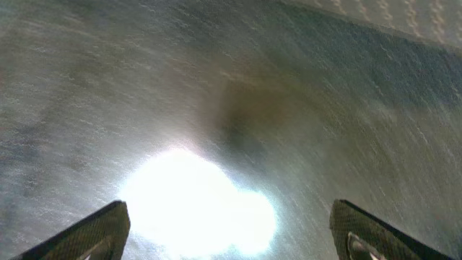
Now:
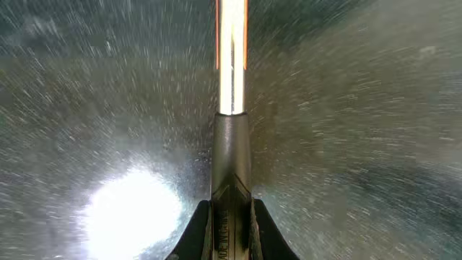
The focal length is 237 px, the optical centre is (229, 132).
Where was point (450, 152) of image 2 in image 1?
out of view
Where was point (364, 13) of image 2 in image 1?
out of view
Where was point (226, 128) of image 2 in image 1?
moved
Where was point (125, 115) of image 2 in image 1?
[419, 183]
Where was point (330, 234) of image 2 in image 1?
out of view
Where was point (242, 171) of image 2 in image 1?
moved
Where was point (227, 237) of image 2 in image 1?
moved
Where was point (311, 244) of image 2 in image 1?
out of view
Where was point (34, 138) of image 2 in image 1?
[354, 180]
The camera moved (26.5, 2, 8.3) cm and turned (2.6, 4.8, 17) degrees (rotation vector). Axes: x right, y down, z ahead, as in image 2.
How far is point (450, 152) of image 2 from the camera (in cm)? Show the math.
Same point in image 1: out of view, so can't triangulate
Depth by eye ~ 19.4 cm
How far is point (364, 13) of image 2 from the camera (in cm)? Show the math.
Same point in image 1: out of view, so can't triangulate
Depth by eye ~ 19.4 cm
